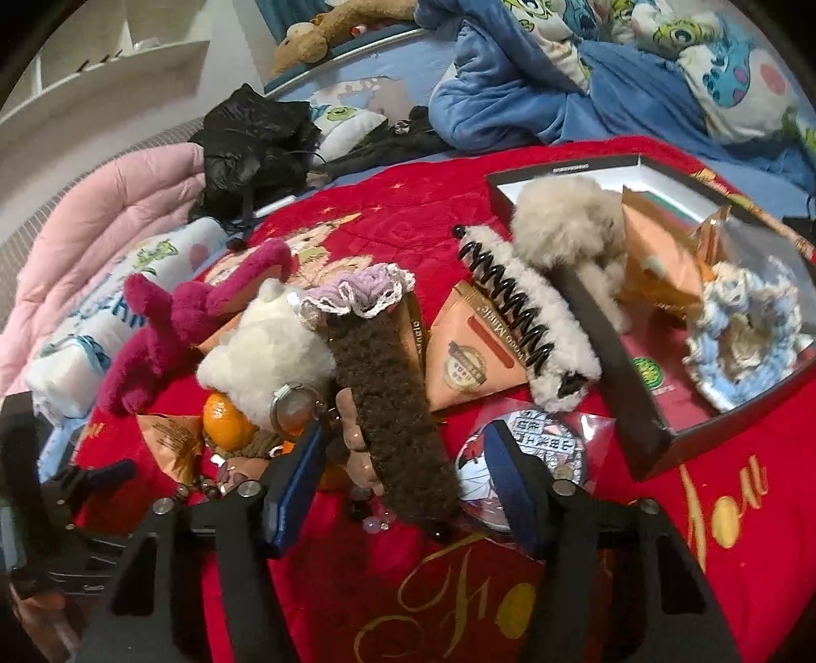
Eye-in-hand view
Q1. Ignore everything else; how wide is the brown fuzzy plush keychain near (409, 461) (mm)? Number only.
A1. 26

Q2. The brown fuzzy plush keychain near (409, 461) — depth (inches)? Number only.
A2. 4.2

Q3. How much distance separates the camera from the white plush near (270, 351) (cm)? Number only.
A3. 11.5

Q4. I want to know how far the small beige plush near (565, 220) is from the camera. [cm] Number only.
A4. 13.0

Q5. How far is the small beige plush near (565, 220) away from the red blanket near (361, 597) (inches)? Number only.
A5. 7.4

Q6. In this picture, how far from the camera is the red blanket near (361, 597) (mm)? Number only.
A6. 92

